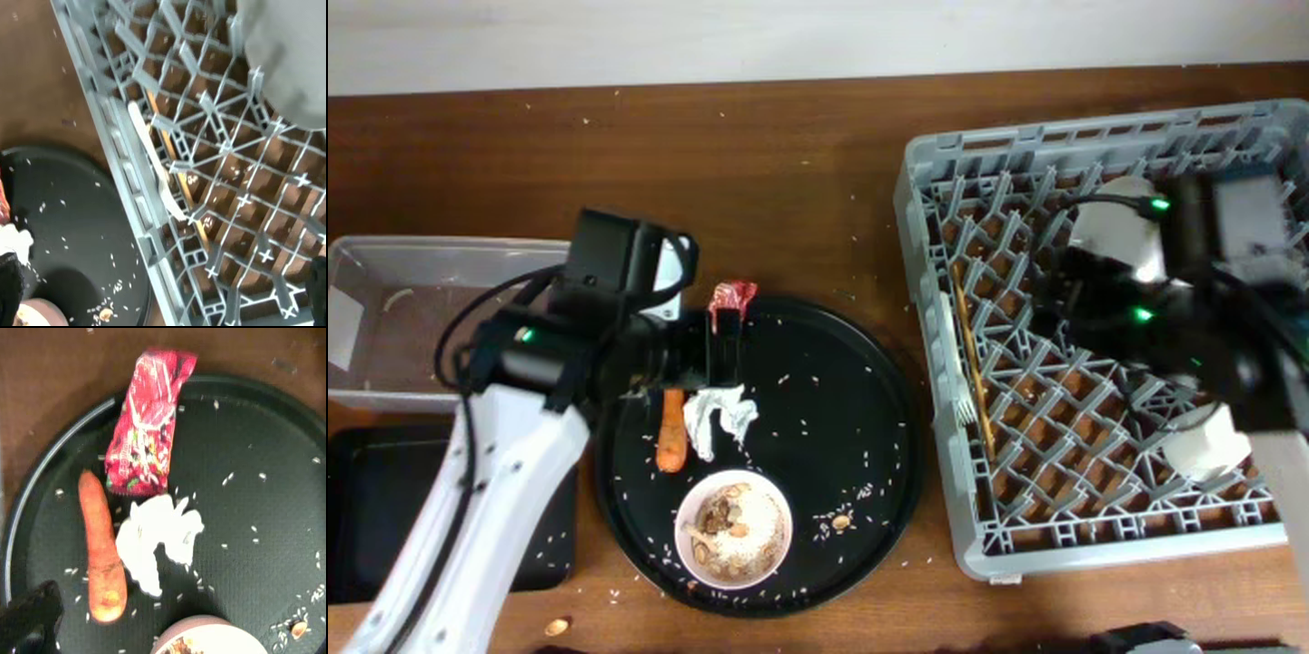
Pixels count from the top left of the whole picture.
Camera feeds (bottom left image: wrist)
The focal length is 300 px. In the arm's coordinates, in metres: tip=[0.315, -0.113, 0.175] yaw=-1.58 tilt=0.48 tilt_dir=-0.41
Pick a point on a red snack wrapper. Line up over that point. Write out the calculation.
Red snack wrapper: pixel (151, 423)
Going straight down, the gripper lands at: (162, 527)
Gap right in the picture ≈ -0.009 m
Gap up in the picture ≈ 0.092 m
Picture right, in the arm's axes = (cos(yaw), sin(yaw)) = (cos(-1.58), sin(-1.58)) = (-0.009, -1.000)
Picture up, in the arm's axes = (-sin(yaw), cos(yaw)) = (1.000, -0.009)
Move = gap right × picture right + gap up × picture up = -0.009 × (-0.009, -1.000) + 0.092 × (1.000, -0.009) = (0.092, 0.008) m
Target = tip + move = (0.315, -0.113) + (0.092, 0.008) = (0.407, -0.105) m
Distance to move = √(0.092² + 0.008²) = 0.092 m
Lined up already (within 0.02 m)? 0.092 ≥ 0.02, so no
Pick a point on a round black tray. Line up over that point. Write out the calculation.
Round black tray: pixel (273, 464)
Going straight down, the gripper lands at: (162, 527)
Gap right in the picture ≈ 0.116 m
Gap up in the picture ≈ 0.060 m
Picture right, in the arm's axes = (cos(yaw), sin(yaw)) = (cos(-1.58), sin(-1.58)) = (-0.009, -1.000)
Picture up, in the arm's axes = (-sin(yaw), cos(yaw)) = (1.000, -0.009)
Move = gap right × picture right + gap up × picture up = 0.116 × (-0.009, -1.000) + 0.060 × (1.000, -0.009) = (0.059, -0.117) m
Target = tip + move = (0.315, -0.113) + (0.059, -0.117) = (0.374, -0.230) m
Distance to move = √(0.059² + (-0.117)²) = 0.131 m
Lined up already (within 0.02 m)? 0.131 ≥ 0.02, so no
